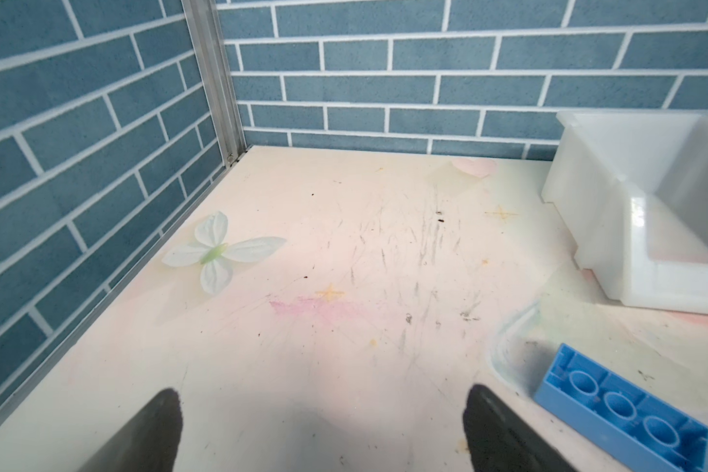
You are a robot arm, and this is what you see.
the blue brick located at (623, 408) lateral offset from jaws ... 0.164 m to the right.
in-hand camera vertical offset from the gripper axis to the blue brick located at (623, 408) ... 0.084 m down.
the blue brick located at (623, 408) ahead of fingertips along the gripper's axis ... 0.049 m.
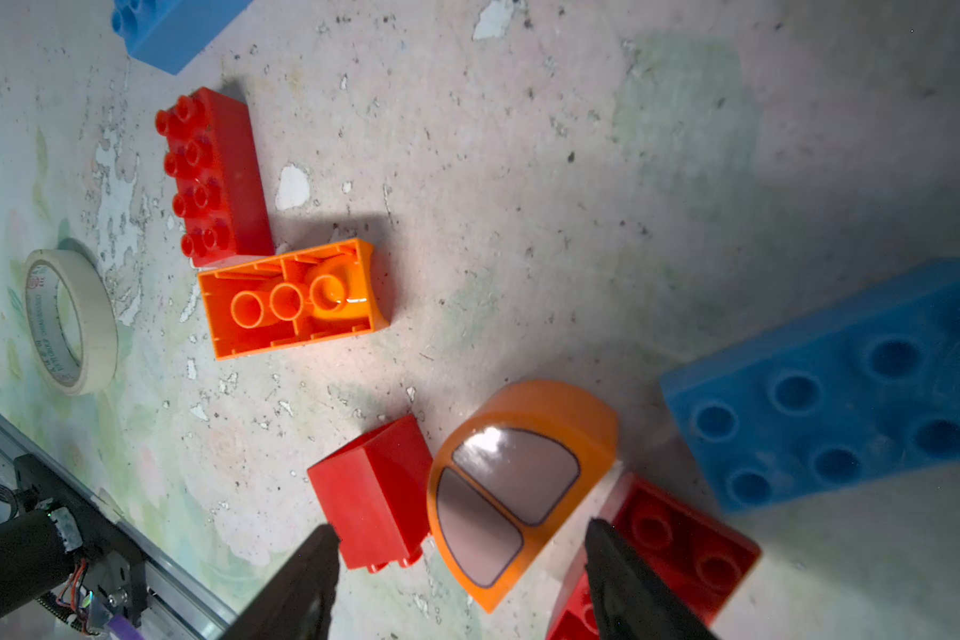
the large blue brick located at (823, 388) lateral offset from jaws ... 0.076 m to the right.
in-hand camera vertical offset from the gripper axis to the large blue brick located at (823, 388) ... 0.045 m up.
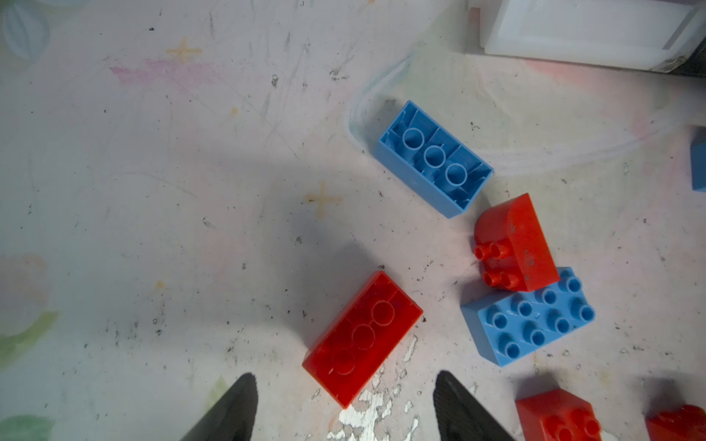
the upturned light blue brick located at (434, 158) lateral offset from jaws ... 0.056 m to the right.
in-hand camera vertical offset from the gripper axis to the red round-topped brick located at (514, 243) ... 0.023 m up.
